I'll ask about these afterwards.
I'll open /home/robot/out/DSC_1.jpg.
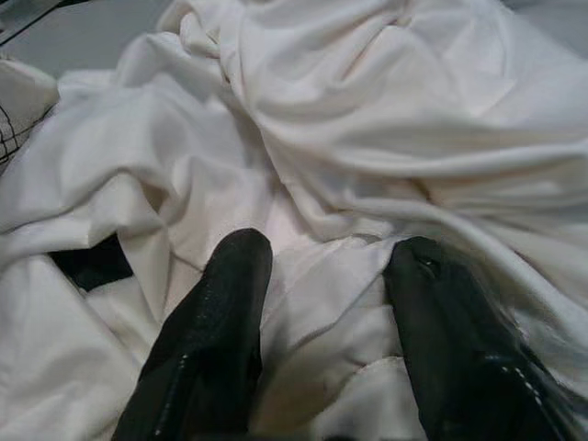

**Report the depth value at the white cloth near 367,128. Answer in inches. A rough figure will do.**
4 inches

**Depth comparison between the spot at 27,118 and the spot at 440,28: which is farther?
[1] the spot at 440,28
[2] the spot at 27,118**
2

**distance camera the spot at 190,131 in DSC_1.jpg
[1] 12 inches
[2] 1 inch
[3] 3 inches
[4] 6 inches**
4

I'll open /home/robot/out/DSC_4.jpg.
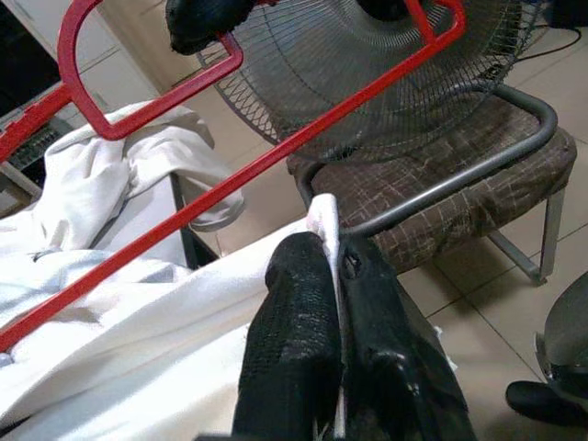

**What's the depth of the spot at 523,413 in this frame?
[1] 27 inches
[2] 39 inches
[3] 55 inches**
1

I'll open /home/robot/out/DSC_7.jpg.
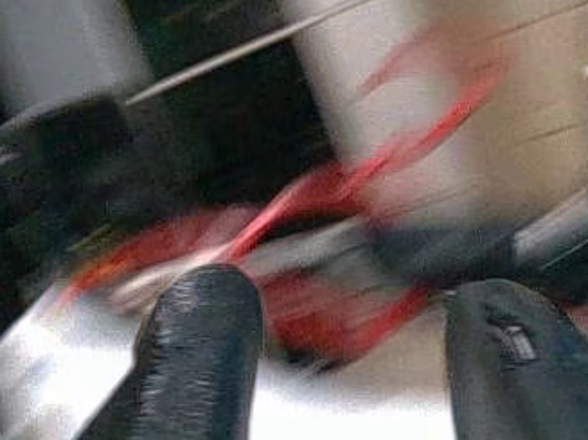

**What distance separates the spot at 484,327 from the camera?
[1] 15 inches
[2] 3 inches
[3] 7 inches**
2

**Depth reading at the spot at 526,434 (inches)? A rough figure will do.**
3 inches

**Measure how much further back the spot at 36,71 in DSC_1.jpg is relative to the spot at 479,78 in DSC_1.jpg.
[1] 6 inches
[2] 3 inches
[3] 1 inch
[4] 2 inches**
2

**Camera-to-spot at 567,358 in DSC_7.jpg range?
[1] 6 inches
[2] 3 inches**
2

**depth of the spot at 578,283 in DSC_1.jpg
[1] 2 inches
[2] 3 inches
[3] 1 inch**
2

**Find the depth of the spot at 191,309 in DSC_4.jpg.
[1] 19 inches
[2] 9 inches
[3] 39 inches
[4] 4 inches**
4

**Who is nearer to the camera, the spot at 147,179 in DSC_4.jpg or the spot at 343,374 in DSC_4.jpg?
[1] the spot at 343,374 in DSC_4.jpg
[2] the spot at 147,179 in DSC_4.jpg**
1

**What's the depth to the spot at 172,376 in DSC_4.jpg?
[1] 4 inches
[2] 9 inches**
1

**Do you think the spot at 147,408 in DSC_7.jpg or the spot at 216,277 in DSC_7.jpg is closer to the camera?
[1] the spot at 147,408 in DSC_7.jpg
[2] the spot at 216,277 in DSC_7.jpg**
1

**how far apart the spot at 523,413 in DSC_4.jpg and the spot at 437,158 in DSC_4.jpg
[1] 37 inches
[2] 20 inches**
2

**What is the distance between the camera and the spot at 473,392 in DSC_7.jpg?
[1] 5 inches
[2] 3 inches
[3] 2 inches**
2

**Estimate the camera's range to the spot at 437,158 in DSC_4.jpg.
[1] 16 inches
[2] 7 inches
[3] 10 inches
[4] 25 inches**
4

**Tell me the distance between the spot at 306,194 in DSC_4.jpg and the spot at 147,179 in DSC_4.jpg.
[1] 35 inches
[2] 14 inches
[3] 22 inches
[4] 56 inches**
2

